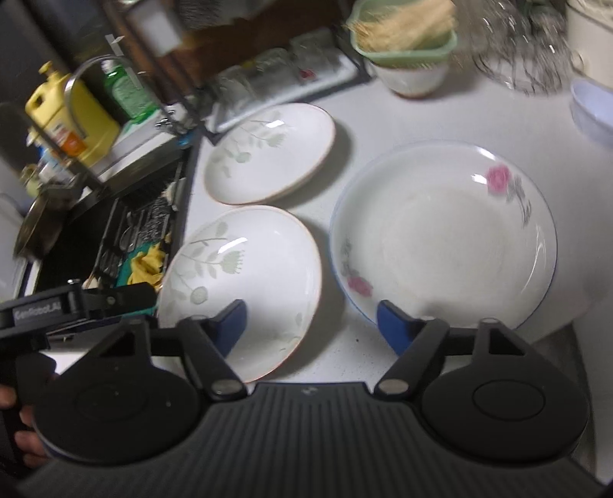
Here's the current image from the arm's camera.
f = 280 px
**Question:** For this image, determine the depth of the rose-pattern plate at <444, 233>.
A) 25 cm
B) 49 cm
C) 98 cm
D) 194 cm
**Answer:** A

**Question:** Of the point at <233, 251> and the point at <453, 257>, which is a longer way from the camera?
A) the point at <233, 251>
B) the point at <453, 257>
**Answer:** A

**Question:** Quick one: the point at <374, 205> nearer the lens than the point at <509, 256>?
A) No
B) Yes
**Answer:** A

**Question:** does the point at <255, 215> sit further than 10 cm away from the lens
A) Yes
B) No
**Answer:** A

